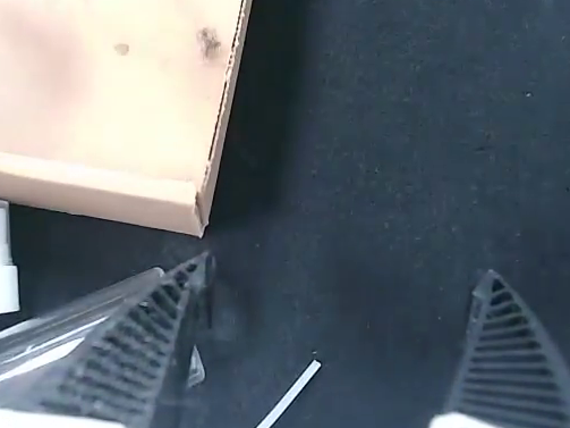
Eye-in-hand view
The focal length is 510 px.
The picture puts the point at (x=328, y=320) at a depth of 20 cm.
The distance from the camera to the point at (x=381, y=201) is 21 cm.
The point at (x=413, y=27) has a depth from the camera of 23 cm.
From the viewpoint of this photo, the point at (x=479, y=216) is 21 cm away.
